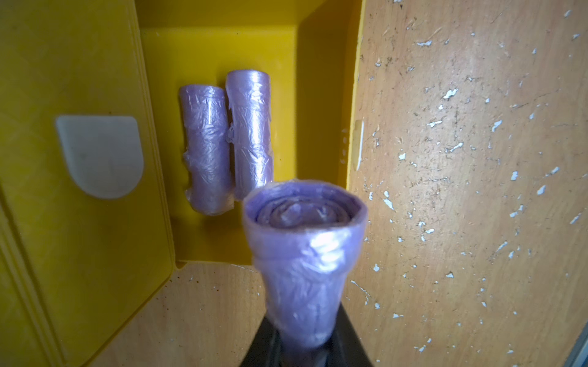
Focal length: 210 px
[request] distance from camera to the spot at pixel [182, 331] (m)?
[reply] 0.282 metres
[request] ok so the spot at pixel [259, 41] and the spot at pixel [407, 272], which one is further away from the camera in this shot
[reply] the spot at pixel [407, 272]
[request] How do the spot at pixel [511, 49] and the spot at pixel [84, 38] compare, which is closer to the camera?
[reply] the spot at pixel [84, 38]
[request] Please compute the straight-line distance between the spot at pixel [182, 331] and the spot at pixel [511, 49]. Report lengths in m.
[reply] 0.459 metres
